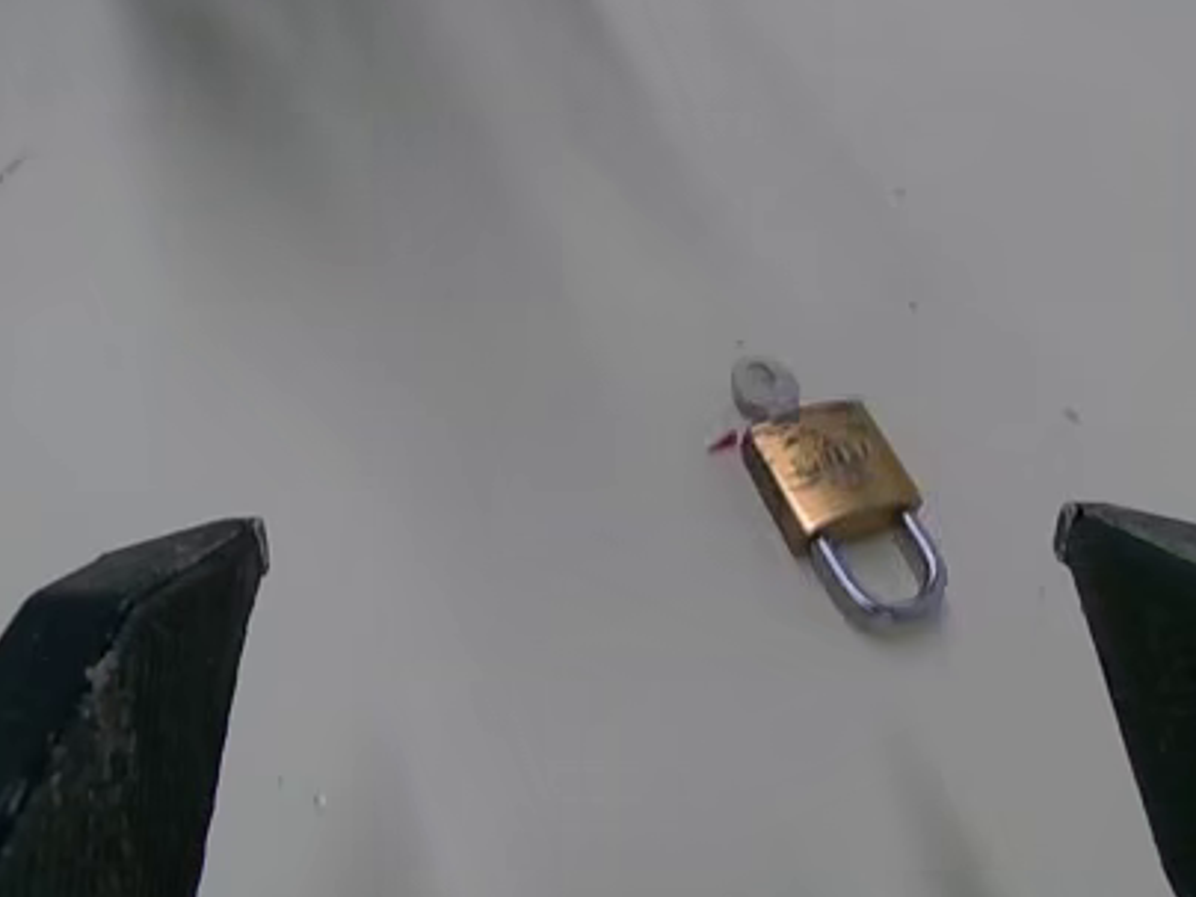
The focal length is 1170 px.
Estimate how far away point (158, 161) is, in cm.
23.7
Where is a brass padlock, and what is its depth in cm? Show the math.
Pixel: (836, 486)
Edges: (795, 411), (908, 620)
Size in pixels = sqrt((908 - 795)**2 + (620 - 411)**2) = 238 px
True size ~ 4.0 cm
Distance = focal length * true size / size in pixels = 1170 * 4.0 / 238 = 19.7 cm
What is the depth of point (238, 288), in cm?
22.1
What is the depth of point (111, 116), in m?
0.24
